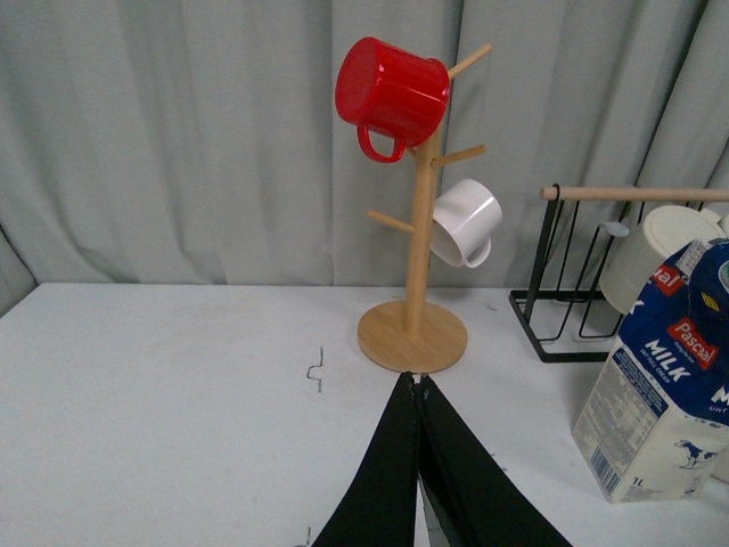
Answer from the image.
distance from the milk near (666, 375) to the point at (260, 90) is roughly 433 mm
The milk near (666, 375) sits 313 mm from the camera.
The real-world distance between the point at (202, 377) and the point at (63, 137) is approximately 302 mm.
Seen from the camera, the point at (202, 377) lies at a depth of 467 mm.
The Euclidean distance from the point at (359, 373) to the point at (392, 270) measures 173 mm.
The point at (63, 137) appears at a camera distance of 489 mm.
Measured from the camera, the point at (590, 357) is 501 mm away.
